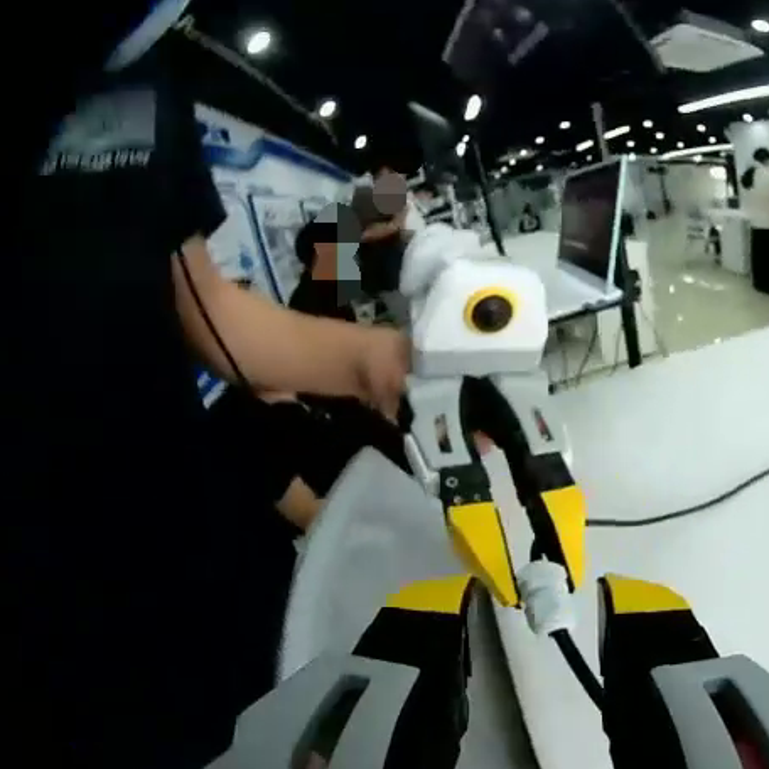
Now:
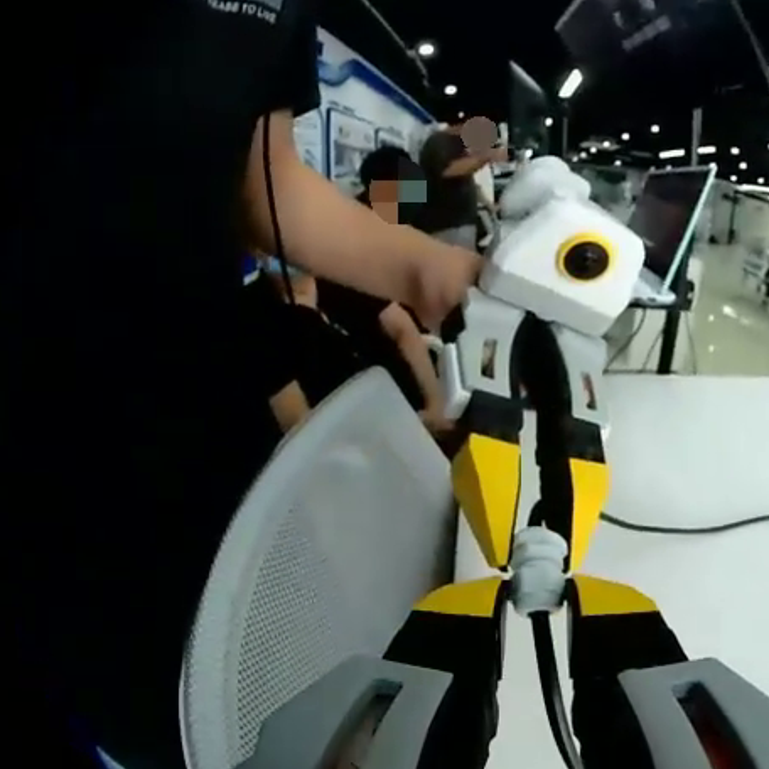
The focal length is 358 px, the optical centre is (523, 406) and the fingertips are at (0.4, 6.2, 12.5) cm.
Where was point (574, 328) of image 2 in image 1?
[510, 371]
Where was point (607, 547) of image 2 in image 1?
[627, 548]
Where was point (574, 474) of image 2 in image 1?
[549, 506]
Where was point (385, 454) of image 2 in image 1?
[399, 523]
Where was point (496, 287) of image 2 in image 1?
[427, 367]
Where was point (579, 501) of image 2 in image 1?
[561, 528]
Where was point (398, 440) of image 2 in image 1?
[407, 508]
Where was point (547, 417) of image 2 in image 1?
[515, 460]
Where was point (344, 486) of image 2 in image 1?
[373, 562]
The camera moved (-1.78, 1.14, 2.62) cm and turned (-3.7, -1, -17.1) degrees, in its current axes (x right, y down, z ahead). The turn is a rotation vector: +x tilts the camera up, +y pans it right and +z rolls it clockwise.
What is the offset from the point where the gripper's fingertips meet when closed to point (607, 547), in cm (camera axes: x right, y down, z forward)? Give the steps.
Match in image 1: (627, 548)
Lens distortion: too large to triangulate
Depth by eye ≈ 33.1 cm
Right of the camera ≈ 8.4 cm
Down from the camera ≈ 14.1 cm
From the fingertips = (right, down, depth) − fingertips = (8.4, 14.1, 33.1) − (0.4, 6.2, 12.5) = (8.0, 7.9, 20.6) cm
Between the fingers? no
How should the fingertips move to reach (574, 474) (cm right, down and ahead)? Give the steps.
Match in image 1: (549, 506)
Lens distortion: small
With the camera's turn undone = (549, 506) rotated by (3.7, 1, 17.1) degrees = (528, 486)
Shift in x = 528 − 574 = -46 px
Pixels from centre = 528 − 523 = 5 px
Depth = (focal length × move right − pixels from centre × move ahead) / shift = (358 × (-1.78) − 5 × 2.62) / (-46) = (-637.24 − 13.1) / (-46) = -650.34 / (-46) = 14.1 cm
Right of the camera = (x − centre x) × depth / focal length = (574 − 523) × 14.1 / 358 = 2.0 cm
Down from the camera = (y − centre y) × depth / focal length = (474 − 406) × 14.1 / 358 = 2.7 cm
From the fingertips = (right, down, depth) − fingertips = (2.0, 2.7, 14.1) − (0.4, 6.2, 12.5) = (1.6, -3.5, 1.6) cm
Between the fingers? no
